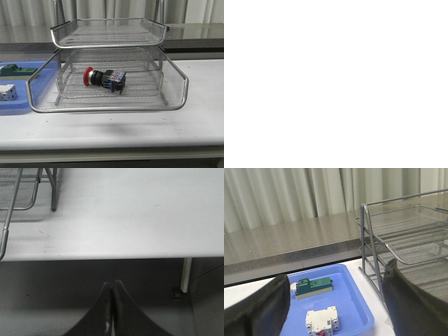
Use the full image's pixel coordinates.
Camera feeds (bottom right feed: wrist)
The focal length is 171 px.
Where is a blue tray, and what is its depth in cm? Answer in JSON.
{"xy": [359, 304], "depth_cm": 45.7}
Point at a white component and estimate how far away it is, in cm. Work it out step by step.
Pixel: (322, 320)
Endpoints: (305, 325), (338, 320)
Size in the image = √((338 - 305)² + (325 - 320)²) = 33 px
Real size ≈ 7.5 cm
Depth = focal length · real size / size in the image = 171 · 7.5 / 33 = 38.9 cm
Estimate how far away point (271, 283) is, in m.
0.093
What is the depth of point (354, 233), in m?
0.778
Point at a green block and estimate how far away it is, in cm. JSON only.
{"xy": [312, 287], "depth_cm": 53.9}
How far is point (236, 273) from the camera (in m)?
0.680
